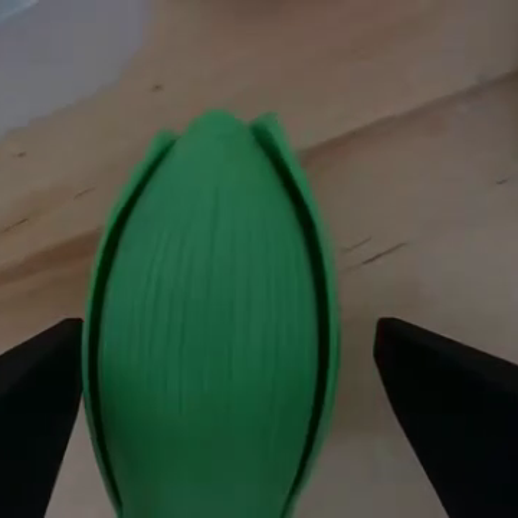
Which vertical adjustment, up or down in the camera picture, aims the jaws straight at the light green oblong toy fruit at (212, 333)?
=> up
Which way, and how far, should the hand shift sideways to be centered on the light green oblong toy fruit at (212, 333)?
=> left by 0.6 centimeters
